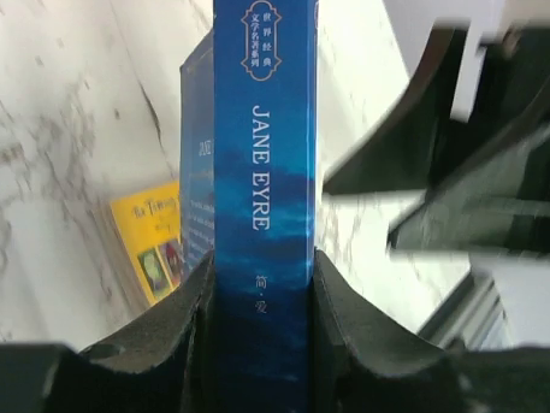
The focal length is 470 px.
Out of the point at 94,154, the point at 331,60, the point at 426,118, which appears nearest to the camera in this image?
the point at 426,118

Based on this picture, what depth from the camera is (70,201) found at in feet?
0.982

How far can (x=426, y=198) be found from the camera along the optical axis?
0.197 m

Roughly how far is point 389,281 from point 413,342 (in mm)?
506

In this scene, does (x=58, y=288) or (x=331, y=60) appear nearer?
(x=58, y=288)

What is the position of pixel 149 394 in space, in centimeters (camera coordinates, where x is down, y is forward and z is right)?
(2.1, 5.1, -1.4)

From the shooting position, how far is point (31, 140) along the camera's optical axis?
0.289 m

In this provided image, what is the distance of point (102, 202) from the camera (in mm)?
316

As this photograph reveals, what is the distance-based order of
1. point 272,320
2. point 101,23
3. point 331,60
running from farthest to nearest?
1. point 331,60
2. point 101,23
3. point 272,320

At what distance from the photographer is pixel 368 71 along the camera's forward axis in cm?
64.8

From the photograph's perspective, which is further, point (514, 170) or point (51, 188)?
point (51, 188)

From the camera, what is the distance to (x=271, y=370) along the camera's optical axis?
114mm

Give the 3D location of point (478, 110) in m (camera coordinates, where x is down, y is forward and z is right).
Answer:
(-0.054, 0.264, 0.114)

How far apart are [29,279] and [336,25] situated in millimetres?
490

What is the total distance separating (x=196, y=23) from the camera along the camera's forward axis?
16.49 inches

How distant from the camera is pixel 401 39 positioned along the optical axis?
0.766 metres

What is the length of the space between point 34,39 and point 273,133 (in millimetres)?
265

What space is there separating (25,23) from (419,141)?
10.25 inches

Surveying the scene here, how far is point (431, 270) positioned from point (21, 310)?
53.4 centimetres

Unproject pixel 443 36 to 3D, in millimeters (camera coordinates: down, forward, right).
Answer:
(-97, 267, 96)

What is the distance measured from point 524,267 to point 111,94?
0.731 meters

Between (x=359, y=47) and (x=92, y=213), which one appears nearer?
(x=92, y=213)

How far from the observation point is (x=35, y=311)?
0.884 feet
